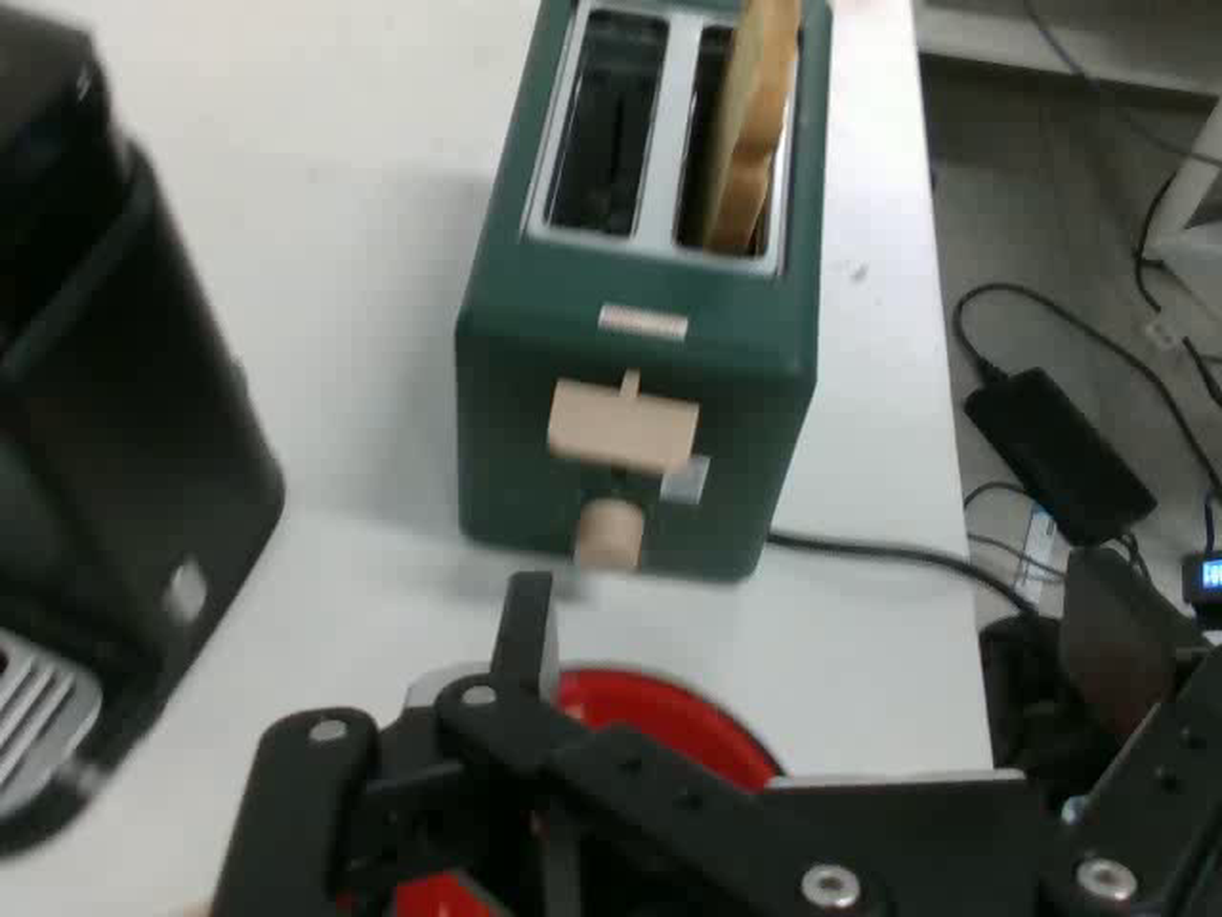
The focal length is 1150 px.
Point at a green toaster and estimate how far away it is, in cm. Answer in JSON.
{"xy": [638, 363], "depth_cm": 38.4}
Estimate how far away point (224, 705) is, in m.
0.47
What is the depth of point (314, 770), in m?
0.12
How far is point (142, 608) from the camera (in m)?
0.42
